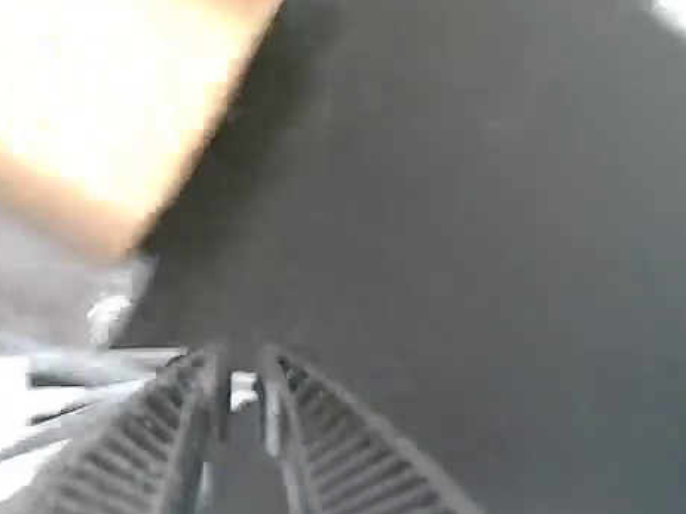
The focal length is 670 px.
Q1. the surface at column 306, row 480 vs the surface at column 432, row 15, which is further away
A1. My answer is the surface at column 432, row 15.

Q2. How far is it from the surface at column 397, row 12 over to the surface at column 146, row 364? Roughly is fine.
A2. 20 cm or so.

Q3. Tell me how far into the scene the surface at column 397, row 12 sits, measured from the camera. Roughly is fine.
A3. It's roughly 32 cm from the lens.

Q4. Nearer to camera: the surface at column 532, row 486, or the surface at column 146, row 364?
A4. The surface at column 146, row 364.

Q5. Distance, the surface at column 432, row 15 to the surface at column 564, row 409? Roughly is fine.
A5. Estimated: 19 cm.

